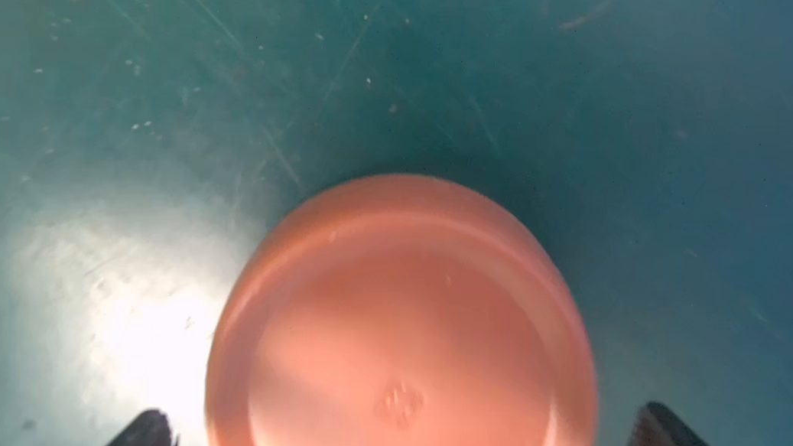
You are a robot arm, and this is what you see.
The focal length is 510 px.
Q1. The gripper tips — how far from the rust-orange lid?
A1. 11 millimetres

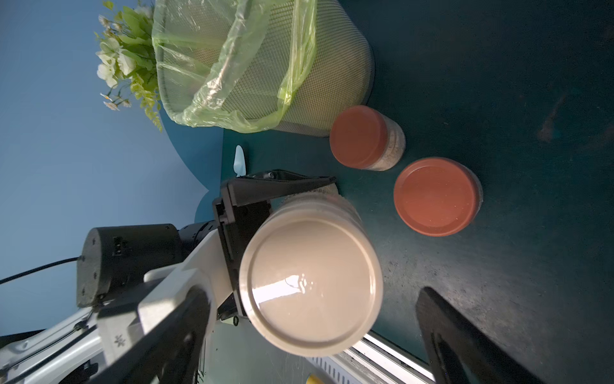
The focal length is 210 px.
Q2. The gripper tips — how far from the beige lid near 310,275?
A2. 18 millimetres

